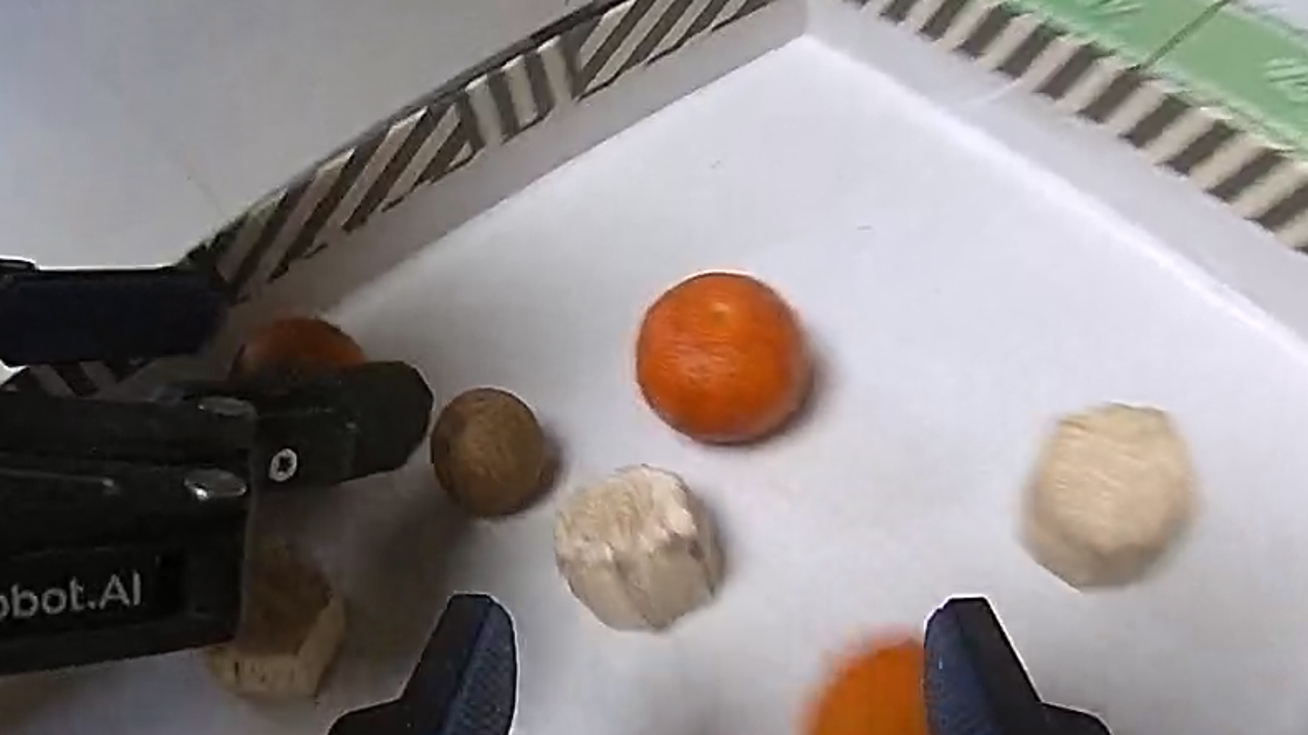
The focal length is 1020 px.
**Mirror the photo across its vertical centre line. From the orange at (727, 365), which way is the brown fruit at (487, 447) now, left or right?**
right

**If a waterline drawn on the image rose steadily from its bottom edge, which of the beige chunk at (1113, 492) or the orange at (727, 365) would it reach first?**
the beige chunk

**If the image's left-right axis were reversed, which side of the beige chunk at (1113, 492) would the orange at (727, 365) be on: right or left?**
right

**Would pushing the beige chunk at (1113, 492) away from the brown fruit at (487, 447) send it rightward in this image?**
yes

